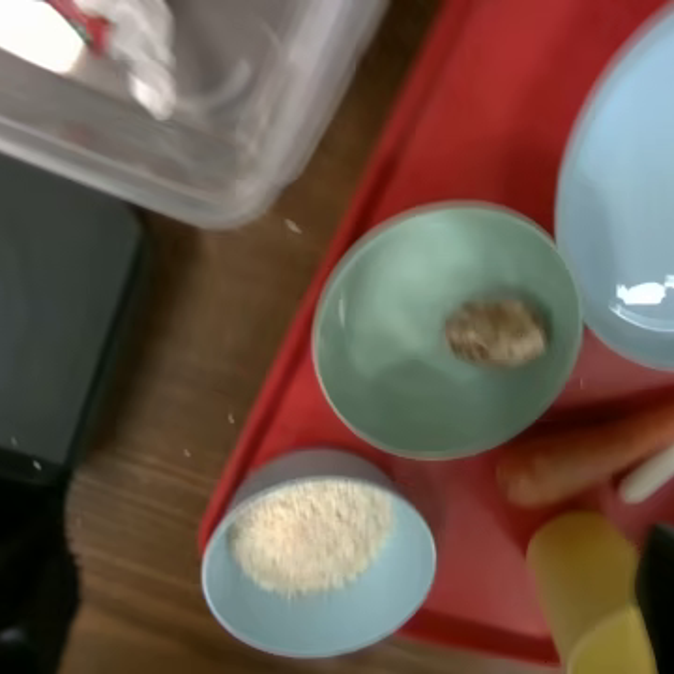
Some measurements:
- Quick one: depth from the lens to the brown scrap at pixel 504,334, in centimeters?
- In camera coordinates, the brown scrap at pixel 504,334 has a depth of 28.2 cm.
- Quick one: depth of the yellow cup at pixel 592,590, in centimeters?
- In camera coordinates, the yellow cup at pixel 592,590 has a depth of 31.4 cm.
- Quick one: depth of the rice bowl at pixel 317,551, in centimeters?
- In camera coordinates, the rice bowl at pixel 317,551 has a depth of 34.5 cm.
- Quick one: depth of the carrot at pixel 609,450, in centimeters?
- In camera coordinates, the carrot at pixel 609,450 has a depth of 32.4 cm.
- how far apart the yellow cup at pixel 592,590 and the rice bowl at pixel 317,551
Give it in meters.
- The segment joining the yellow cup at pixel 592,590 and the rice bowl at pixel 317,551 has a length of 0.148 m.
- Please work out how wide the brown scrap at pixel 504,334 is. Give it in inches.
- For the brown scrap at pixel 504,334, the width is 1.2 in.
